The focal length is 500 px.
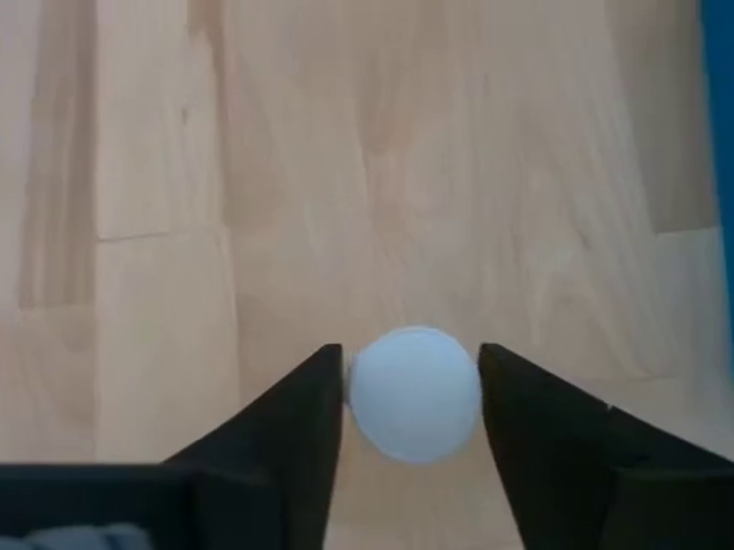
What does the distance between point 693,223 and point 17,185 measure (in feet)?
0.757

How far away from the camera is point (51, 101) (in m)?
0.177

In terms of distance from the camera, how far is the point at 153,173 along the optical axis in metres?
0.170

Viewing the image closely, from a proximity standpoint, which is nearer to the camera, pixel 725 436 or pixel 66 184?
pixel 725 436

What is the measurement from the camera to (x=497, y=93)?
173mm

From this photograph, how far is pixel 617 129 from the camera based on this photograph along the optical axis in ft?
0.556

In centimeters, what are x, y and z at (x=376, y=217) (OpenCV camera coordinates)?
(0.3, -1.9, 16.5)

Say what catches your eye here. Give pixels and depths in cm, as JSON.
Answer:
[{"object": "matt white cap", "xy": [415, 393], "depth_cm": 9.3}]

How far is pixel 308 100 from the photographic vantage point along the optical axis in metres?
0.174

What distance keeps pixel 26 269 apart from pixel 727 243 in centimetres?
23.1

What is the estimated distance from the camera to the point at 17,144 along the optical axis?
174 mm

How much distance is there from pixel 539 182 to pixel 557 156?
12 millimetres

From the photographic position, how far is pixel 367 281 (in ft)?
0.529

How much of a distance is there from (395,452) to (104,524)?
6.3cm

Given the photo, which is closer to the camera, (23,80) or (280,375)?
(280,375)

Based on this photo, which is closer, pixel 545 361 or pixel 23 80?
pixel 545 361

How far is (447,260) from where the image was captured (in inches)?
6.38

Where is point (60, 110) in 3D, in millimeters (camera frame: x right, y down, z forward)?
(-111, -59, 176)
